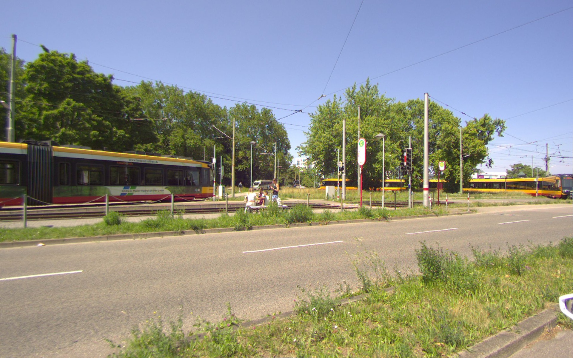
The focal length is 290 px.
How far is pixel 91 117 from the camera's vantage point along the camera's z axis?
34.0m

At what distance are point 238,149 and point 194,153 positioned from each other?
14.1m

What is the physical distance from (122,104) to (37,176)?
26.0 metres

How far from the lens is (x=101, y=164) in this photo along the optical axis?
17837 mm

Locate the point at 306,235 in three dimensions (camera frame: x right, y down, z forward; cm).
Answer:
(54, 162, 912)

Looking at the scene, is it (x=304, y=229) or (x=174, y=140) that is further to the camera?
(x=174, y=140)

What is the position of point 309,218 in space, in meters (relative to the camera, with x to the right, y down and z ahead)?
(0.87, 1.50, 12.17)

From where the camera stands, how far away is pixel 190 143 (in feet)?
208

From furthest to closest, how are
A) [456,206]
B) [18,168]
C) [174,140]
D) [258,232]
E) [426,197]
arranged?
[174,140] → [456,206] → [426,197] → [18,168] → [258,232]

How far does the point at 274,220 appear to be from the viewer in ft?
37.4

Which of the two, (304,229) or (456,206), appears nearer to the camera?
(304,229)

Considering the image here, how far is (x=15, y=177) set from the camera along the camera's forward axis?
16.3m

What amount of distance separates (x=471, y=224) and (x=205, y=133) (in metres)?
72.4

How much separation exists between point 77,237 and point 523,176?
69.3m

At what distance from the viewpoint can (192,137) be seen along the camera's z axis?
6399 cm

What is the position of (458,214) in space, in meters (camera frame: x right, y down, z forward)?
(9.30, 1.75, 16.09)

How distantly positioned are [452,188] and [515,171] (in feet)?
101

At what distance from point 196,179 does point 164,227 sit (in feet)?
58.5

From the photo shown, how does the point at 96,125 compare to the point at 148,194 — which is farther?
the point at 96,125

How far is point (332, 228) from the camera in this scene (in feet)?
35.1

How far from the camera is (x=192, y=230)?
31.5 feet

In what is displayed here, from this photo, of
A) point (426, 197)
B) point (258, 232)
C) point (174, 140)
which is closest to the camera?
point (258, 232)

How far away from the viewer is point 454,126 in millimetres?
49973
